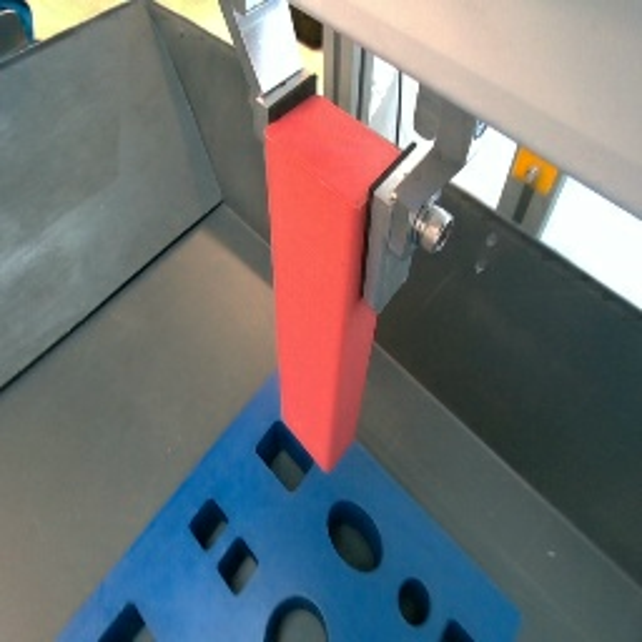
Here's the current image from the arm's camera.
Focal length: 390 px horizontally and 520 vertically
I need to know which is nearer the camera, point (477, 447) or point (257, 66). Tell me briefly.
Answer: Point (257, 66) sits closer.
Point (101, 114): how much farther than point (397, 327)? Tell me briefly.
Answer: Just about 6.0 centimeters.
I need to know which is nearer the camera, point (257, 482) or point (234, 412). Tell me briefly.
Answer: I'd say point (257, 482).
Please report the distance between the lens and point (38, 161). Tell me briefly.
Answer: I'd estimate 41.9 centimeters.
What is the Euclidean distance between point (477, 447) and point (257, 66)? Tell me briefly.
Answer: About 33.2 centimeters, straight-line.
